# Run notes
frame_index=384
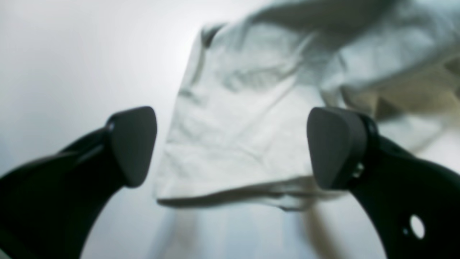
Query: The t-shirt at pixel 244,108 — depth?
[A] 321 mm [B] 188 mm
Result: [B]
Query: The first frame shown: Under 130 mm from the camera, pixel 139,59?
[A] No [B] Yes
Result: [A]
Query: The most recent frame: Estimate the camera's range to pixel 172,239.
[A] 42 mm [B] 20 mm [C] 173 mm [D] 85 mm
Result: [C]
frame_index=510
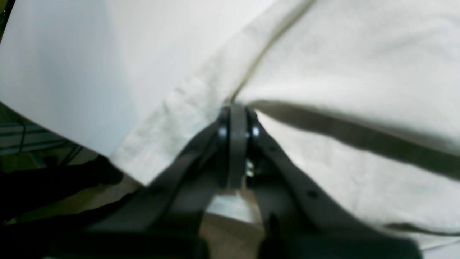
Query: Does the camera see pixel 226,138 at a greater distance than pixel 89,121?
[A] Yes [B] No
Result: [B]
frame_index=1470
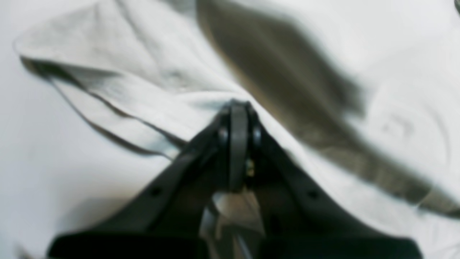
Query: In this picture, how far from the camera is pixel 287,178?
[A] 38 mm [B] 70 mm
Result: [B]
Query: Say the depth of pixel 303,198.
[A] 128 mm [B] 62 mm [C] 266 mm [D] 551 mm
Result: [B]
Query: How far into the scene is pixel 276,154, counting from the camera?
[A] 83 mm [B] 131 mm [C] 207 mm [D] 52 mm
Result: [A]
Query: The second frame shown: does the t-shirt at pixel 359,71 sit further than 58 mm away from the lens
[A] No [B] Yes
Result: [B]
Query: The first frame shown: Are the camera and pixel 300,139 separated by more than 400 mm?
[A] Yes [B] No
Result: [B]
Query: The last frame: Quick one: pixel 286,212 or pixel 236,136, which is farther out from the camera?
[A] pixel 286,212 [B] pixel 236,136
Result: [B]
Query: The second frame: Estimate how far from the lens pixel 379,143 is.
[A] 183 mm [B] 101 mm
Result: [B]
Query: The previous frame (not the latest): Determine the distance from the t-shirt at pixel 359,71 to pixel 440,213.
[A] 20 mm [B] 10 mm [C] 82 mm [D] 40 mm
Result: [C]
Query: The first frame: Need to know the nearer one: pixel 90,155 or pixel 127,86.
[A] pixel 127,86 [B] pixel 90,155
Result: [B]
